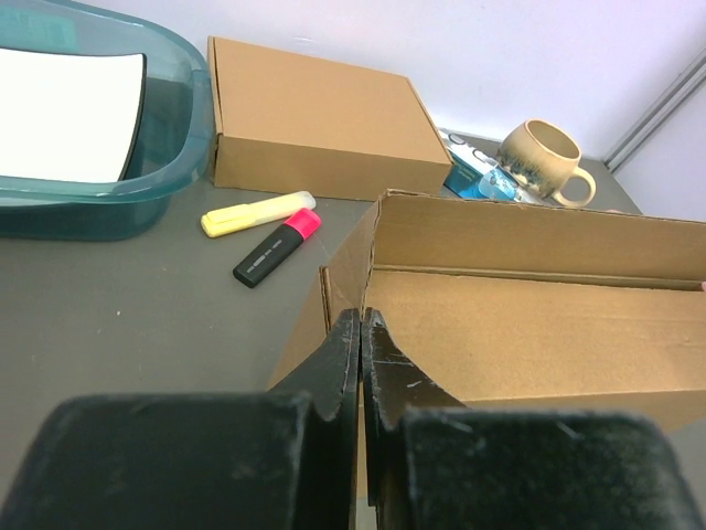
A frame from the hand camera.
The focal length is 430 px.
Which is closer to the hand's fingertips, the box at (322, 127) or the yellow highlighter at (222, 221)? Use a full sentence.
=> Between the box at (322, 127) and the yellow highlighter, the closer to the fingers is the yellow highlighter.
